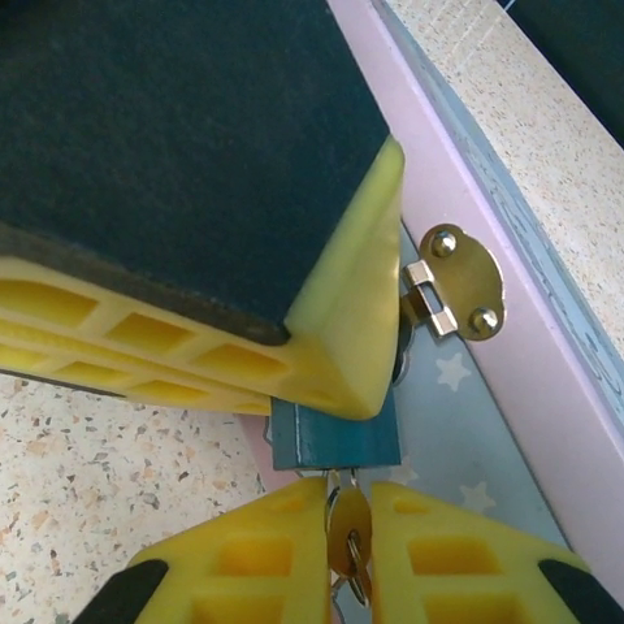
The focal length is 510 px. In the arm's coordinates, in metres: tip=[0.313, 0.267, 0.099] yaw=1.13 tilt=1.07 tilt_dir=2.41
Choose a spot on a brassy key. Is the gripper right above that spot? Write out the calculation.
Brassy key: pixel (347, 527)
Going straight down, the gripper lands at: (350, 506)
Gap right in the picture ≈ -0.004 m
Gap up in the picture ≈ -0.005 m
Picture right, in the arm's axes = (cos(yaw), sin(yaw)) = (cos(1.13), sin(1.13)) = (0.427, 0.904)
Picture up, in the arm's axes = (-sin(yaw), cos(yaw)) = (-0.904, 0.427)
Move = gap right × picture right + gap up × picture up = -0.004 × (0.427, 0.904) + (-0.005) × (-0.904, 0.427) = (0.003, -0.006) m
Goal = tip + move = (0.313, 0.267) + (0.003, -0.006) = (0.316, 0.261) m
Length of the move = √(0.003² + (-0.006)²) = 0.007 m
Lined up (within 0.02 m)? 0.007 < 0.02, so yes
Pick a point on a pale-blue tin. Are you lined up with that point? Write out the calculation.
Pale-blue tin: pixel (536, 429)
Going straight down, the gripper lands at: (350, 506)
Gap right in the picture ≈ 0.028 m
Gap up in the picture ≈ 0.012 m
Picture right, in the arm's axes = (cos(yaw), sin(yaw)) = (cos(1.13), sin(1.13)) = (0.427, 0.904)
Picture up, in the arm's axes = (-sin(yaw), cos(yaw)) = (-0.904, 0.427)
Move = gap right × picture right + gap up × picture up = 0.028 × (0.427, 0.904) + 0.012 × (-0.904, 0.427) = (0.001, 0.030) m
Goal = tip + move = (0.313, 0.267) + (0.001, 0.030) = (0.314, 0.297) m
Length of the move = √(0.001² + 0.030²) = 0.030 m
Lined up (within 0.02 m)? 0.030 ≥ 0.02, so no
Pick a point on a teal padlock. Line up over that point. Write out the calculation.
Teal padlock: pixel (334, 438)
Going straight down, the gripper lands at: (350, 506)
Gap right in the picture ≈ -0.012 m
Gap up in the picture ≈ 0.006 m
Picture right, in the arm's axes = (cos(yaw), sin(yaw)) = (cos(1.13), sin(1.13)) = (0.427, 0.904)
Picture up, in the arm's axes = (-sin(yaw), cos(yaw)) = (-0.904, 0.427)
Move = gap right × picture right + gap up × picture up = -0.012 × (0.427, 0.904) + 0.006 × (-0.904, 0.427) = (-0.011, -0.008) m
Goal = tip + move = (0.313, 0.267) + (-0.011, -0.008) = (0.302, 0.259) m
Length of the move = √((-0.011)² + (-0.008)²) = 0.014 m
Lined up already (within 0.02 m)? 0.014 < 0.02, so yes
